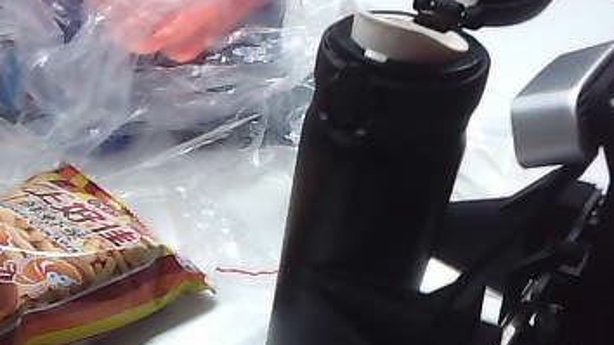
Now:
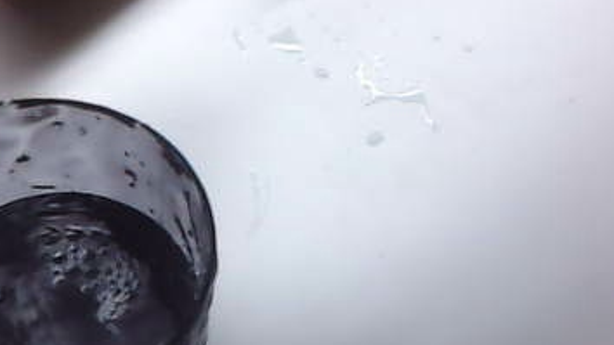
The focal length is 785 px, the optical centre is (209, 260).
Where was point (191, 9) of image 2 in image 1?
out of view
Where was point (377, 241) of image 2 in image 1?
out of view
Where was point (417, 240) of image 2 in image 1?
out of view
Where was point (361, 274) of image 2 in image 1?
out of view
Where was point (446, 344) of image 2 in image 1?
out of view
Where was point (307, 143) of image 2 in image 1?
out of view
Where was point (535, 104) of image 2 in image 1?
out of view
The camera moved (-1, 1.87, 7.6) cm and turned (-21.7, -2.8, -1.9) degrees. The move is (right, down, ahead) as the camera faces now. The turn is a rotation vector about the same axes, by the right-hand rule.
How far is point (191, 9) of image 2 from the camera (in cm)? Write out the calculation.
Same point in image 1: out of view, so can't triangulate
Depth ≈ 33.1 cm
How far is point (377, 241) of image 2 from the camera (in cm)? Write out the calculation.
Same point in image 1: out of view, so can't triangulate
Depth ≈ 28.2 cm
